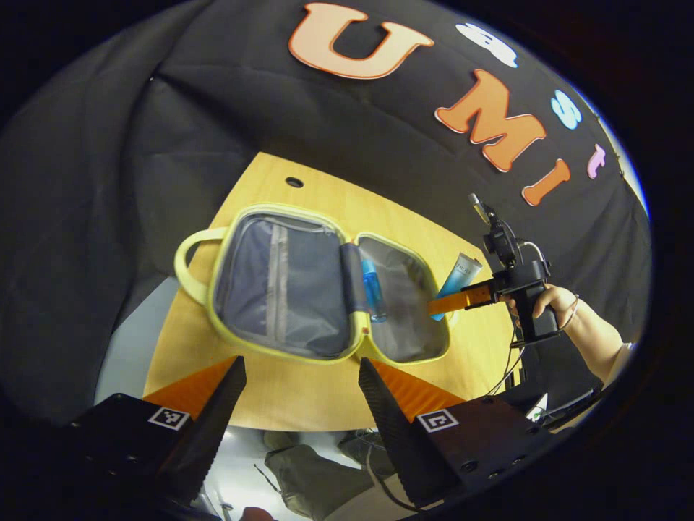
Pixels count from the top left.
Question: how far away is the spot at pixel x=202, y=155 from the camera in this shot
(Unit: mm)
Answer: Around 581 mm

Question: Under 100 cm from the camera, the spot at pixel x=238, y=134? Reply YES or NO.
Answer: YES

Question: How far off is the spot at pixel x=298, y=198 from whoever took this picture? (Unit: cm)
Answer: Around 61 cm

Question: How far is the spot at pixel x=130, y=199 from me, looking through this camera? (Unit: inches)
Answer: Around 19 in

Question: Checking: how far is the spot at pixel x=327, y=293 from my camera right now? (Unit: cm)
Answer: Around 40 cm

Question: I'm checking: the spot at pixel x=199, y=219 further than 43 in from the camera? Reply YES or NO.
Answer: NO

